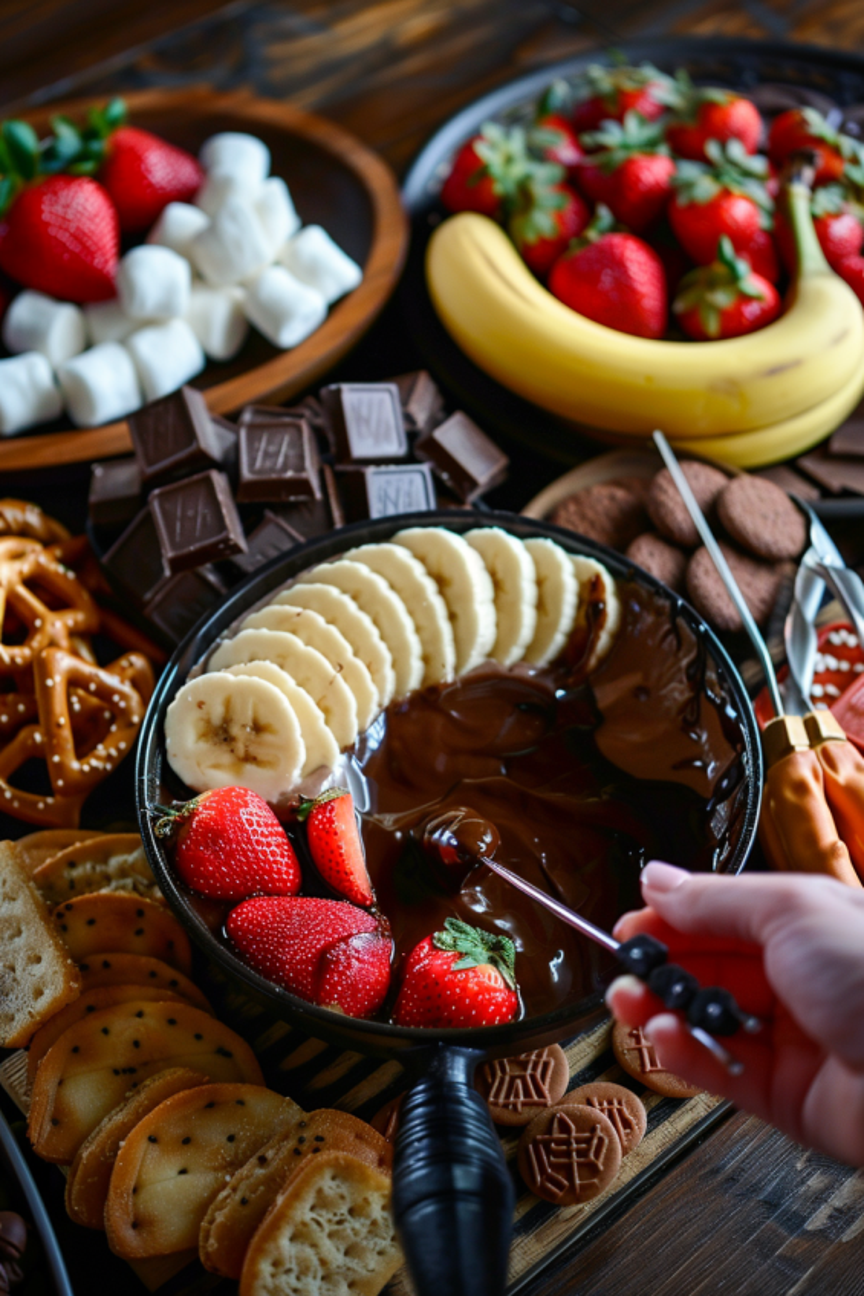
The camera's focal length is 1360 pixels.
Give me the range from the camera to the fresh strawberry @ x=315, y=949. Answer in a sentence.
I'd say 308 millimetres.

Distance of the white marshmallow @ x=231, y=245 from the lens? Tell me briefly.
About 448 millimetres.

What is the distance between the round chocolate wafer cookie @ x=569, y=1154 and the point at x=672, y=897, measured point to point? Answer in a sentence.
They're about 87 millimetres apart.

